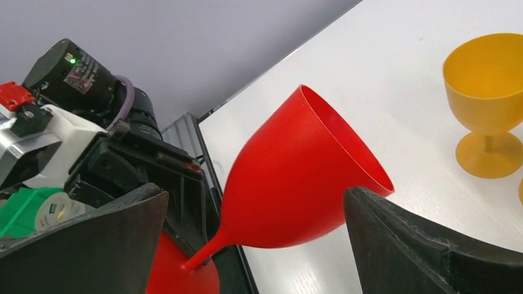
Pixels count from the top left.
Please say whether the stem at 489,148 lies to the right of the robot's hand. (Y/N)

Y.

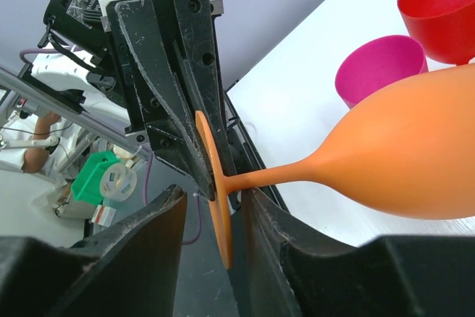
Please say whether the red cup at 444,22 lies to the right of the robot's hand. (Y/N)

Y.

